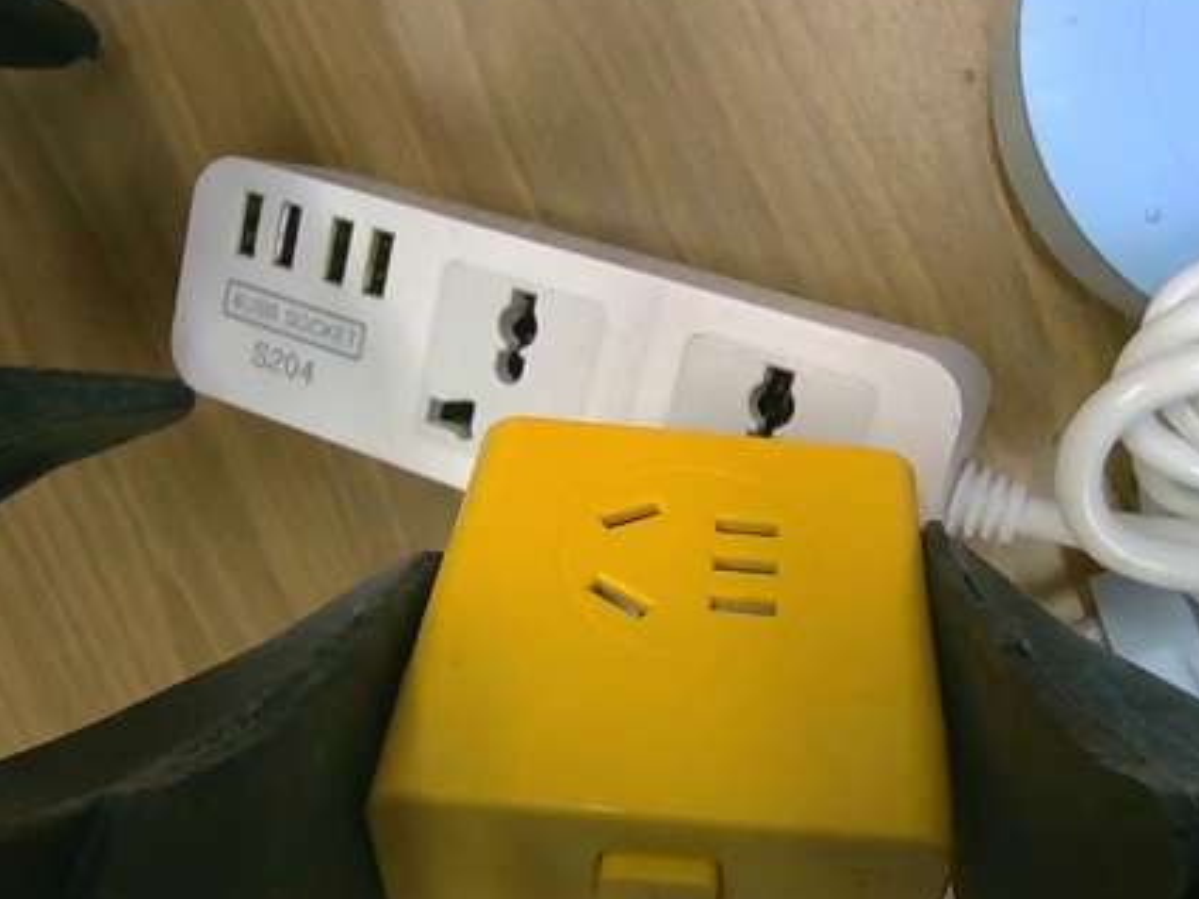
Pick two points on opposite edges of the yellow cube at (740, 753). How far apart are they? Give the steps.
Real size ≈ 5.7 cm
Edges: (393, 723), (945, 772)
Size in pixels = √((945 - 393)² + (772 - 723)²) = 554 px
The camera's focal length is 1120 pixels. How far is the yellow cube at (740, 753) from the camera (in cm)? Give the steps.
Depth = focal length · real size / size in pixels = 1120 · 5.7 / 554 = 11.5 cm
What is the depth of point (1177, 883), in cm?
6.2
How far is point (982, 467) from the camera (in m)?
0.215
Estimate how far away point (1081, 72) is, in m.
0.180
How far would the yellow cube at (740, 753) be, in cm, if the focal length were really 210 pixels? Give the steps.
Depth = focal length · real size / size in pixels = 210 · 5.7 / 554 = 2.2 cm
